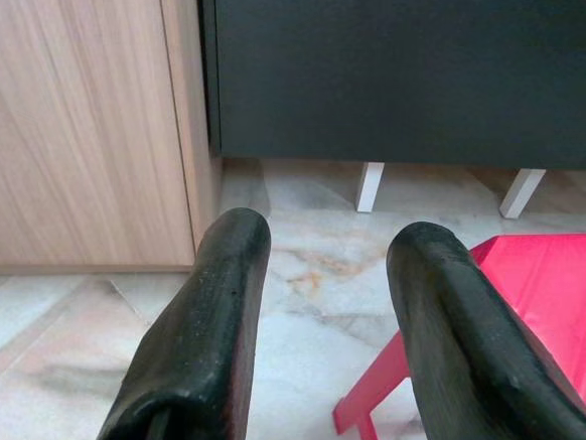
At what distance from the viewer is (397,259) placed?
10.0 cm

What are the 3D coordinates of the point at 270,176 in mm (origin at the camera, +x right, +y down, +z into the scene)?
(-63, -121, 1138)

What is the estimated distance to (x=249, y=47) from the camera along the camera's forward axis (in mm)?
659

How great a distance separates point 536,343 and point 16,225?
776mm

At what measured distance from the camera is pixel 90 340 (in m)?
0.731

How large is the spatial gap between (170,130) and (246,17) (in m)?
0.220

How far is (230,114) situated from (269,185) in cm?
38.8

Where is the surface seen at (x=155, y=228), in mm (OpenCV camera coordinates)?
(-230, 13, 687)

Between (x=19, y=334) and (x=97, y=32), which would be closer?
(x=97, y=32)

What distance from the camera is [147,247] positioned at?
71.8 cm

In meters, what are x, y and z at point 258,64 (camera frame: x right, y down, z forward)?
(-0.058, -0.257, 0.678)

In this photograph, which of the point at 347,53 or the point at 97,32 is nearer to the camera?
the point at 97,32

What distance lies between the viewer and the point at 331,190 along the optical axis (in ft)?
3.654

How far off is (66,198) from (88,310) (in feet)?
0.821

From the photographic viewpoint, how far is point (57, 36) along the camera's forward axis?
0.472 m

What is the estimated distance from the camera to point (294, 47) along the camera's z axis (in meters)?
0.664

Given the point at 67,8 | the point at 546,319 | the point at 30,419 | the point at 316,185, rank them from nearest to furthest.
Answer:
the point at 546,319 < the point at 67,8 < the point at 30,419 < the point at 316,185

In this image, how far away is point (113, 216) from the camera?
666 mm

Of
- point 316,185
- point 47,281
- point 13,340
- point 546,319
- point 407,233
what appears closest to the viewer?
point 407,233

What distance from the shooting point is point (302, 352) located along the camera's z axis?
0.748m

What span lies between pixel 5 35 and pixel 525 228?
1.121 meters

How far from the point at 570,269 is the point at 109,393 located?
67.1cm

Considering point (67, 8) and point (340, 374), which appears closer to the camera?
point (67, 8)
